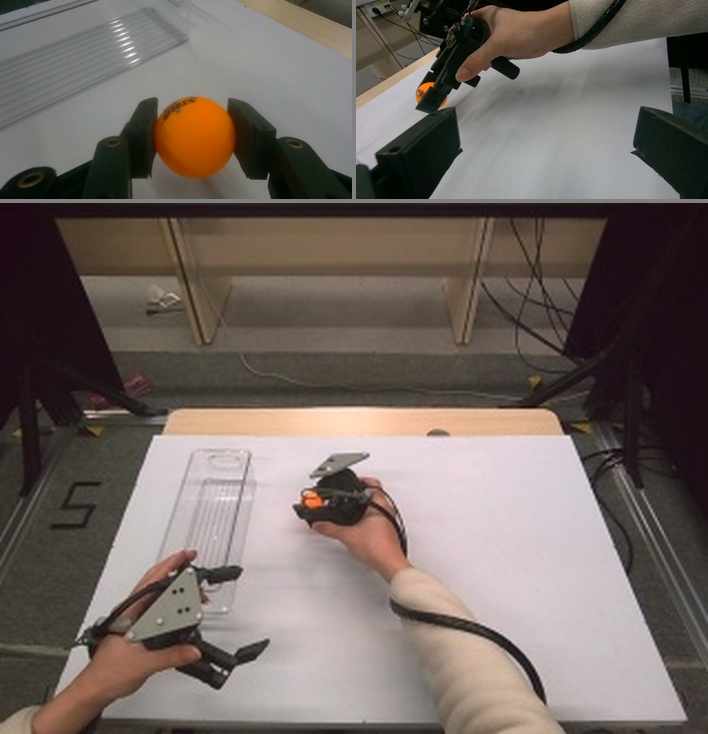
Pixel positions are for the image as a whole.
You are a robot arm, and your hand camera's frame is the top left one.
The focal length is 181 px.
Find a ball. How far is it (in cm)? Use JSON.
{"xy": [193, 137], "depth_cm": 6.9}
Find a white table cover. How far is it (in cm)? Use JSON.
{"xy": [290, 83], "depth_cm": 17.4}
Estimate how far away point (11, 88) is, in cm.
17.3
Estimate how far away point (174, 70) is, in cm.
18.5
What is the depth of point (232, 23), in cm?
22.9
